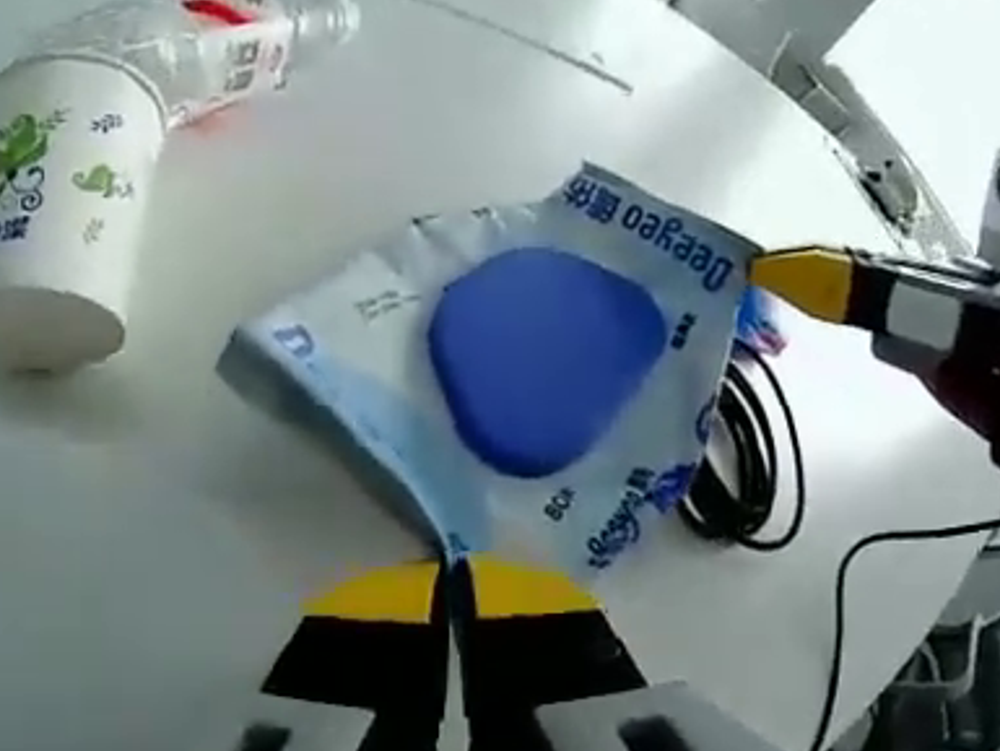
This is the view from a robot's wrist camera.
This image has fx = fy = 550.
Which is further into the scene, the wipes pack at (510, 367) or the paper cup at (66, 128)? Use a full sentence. In terms of distance to the camera, between the wipes pack at (510, 367) and the paper cup at (66, 128) the larger belongs to the wipes pack.
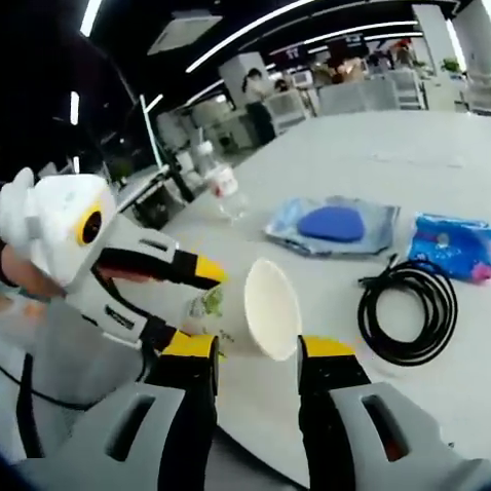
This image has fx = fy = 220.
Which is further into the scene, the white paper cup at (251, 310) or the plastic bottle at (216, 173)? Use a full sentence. In terms of distance to the camera, between the white paper cup at (251, 310) and the plastic bottle at (216, 173) the larger belongs to the plastic bottle.
